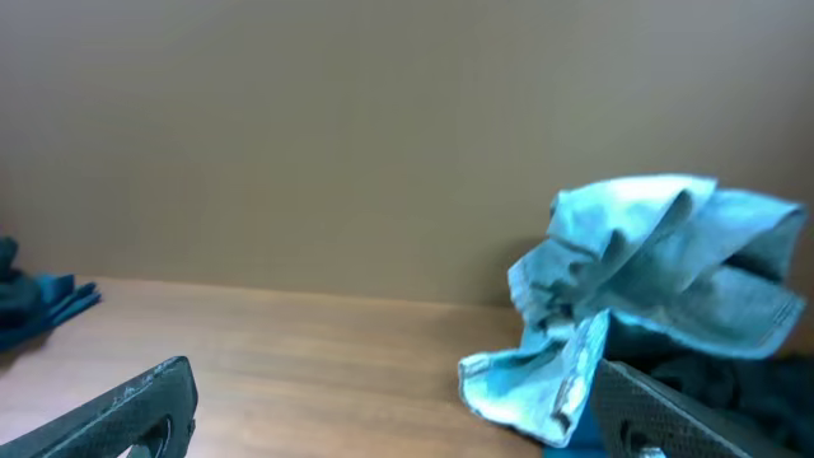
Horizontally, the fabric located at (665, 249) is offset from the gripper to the right.
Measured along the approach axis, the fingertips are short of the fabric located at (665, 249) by 28.2 cm.
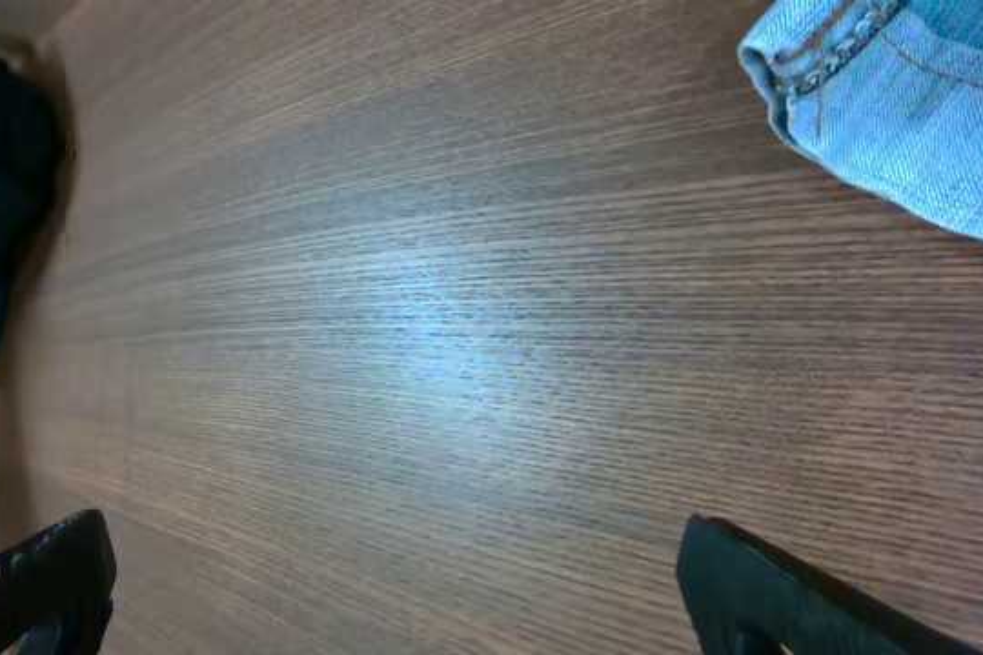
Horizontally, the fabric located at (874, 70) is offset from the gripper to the right.
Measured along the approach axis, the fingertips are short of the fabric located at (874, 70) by 6.4 cm.
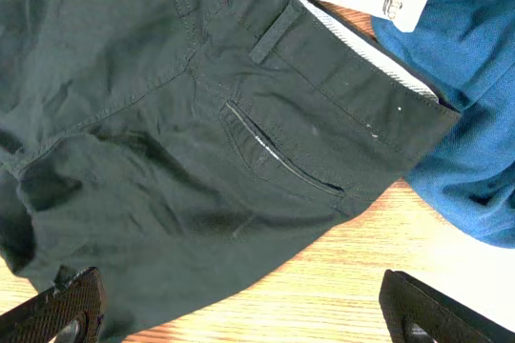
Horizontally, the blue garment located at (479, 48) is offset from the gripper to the right.
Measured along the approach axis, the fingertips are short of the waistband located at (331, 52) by 16.5 cm.
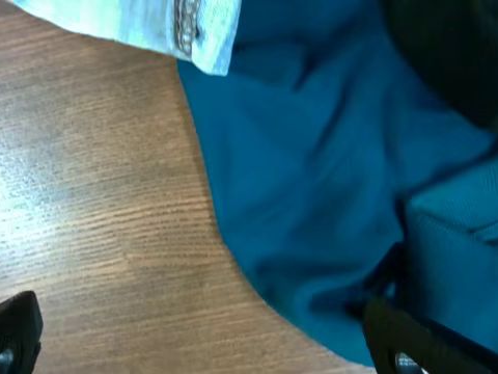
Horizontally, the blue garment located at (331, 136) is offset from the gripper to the right.
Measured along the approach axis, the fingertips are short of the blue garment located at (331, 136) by 7.5 cm.
